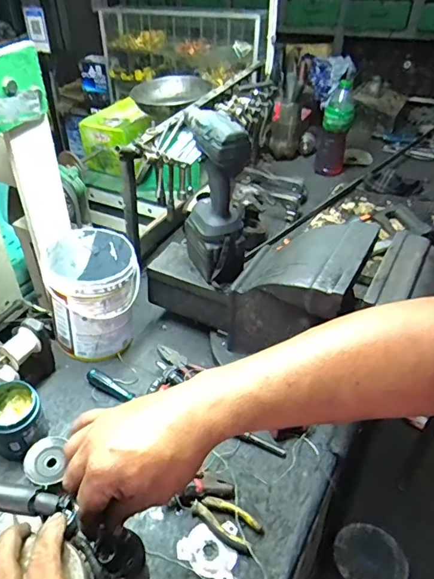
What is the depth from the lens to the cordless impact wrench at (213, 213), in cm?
82.5
